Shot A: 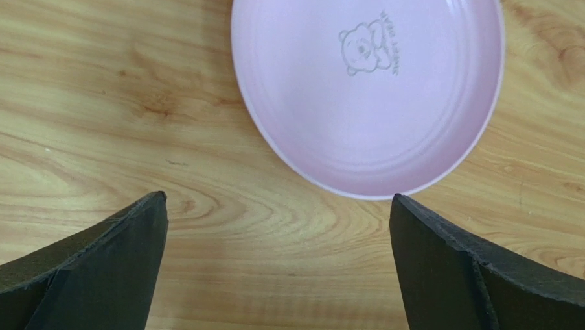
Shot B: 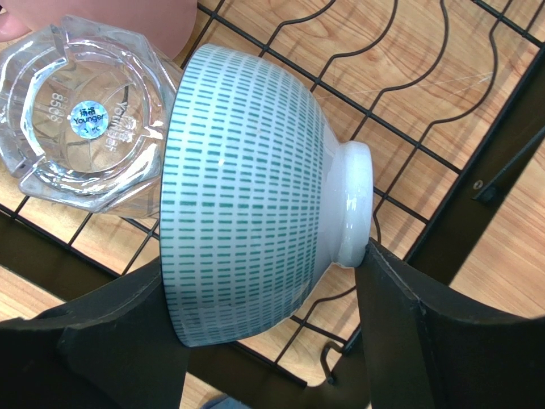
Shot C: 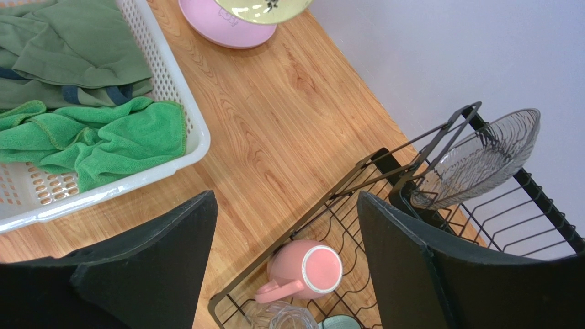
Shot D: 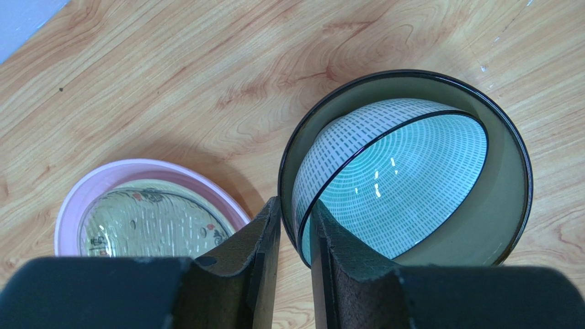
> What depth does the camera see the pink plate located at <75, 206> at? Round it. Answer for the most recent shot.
The pink plate located at <75, 206> sits about 24 cm away.
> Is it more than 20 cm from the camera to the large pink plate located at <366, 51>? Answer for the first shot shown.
Yes.
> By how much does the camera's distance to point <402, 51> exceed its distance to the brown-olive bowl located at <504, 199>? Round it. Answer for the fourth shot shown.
Point <402, 51> is 6 cm farther back.
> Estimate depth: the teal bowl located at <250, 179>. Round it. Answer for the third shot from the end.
About 10 cm from the camera.
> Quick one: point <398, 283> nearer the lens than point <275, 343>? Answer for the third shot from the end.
Yes.
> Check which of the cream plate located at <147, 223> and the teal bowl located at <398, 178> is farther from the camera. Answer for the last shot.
The cream plate.
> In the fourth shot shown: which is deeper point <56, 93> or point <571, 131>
Point <56, 93> is further.
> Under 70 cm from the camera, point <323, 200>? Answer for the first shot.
Yes.
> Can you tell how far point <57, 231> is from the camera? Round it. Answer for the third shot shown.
The camera is 38 cm from point <57, 231>.
